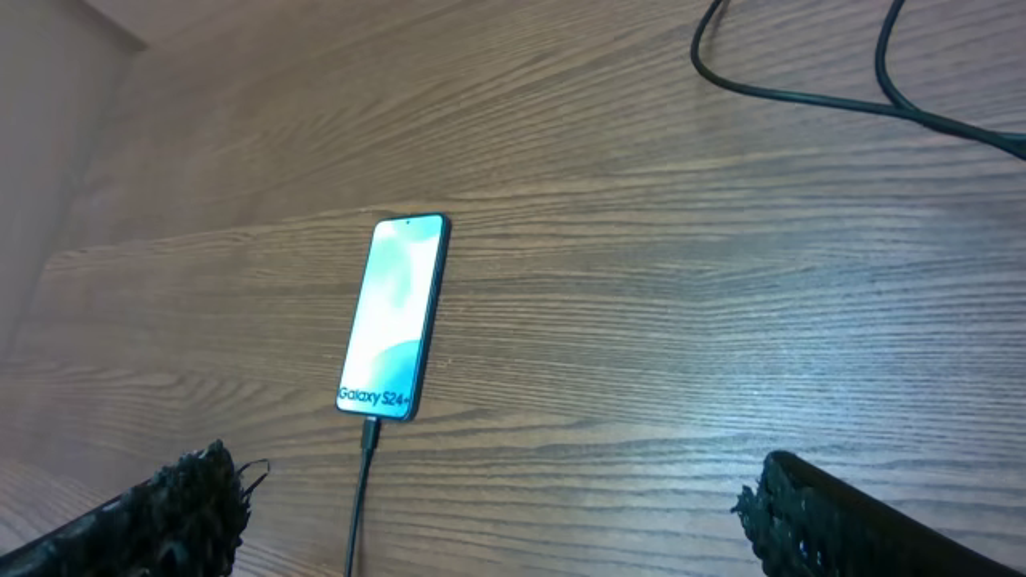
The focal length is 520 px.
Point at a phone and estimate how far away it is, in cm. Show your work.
Pixel: (393, 319)
Edge pixels: (374, 415), (414, 216)
Size in pixels = sqrt((414 - 374)^2 + (415 - 216)^2) = 203 px
True size: about 15.6 cm
Depth = focal length * true size / size in pixels = 520 * 15.6 / 203 = 40.0 cm
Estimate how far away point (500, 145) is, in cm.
40.9
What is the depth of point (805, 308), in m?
0.27
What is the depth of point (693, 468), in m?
0.27
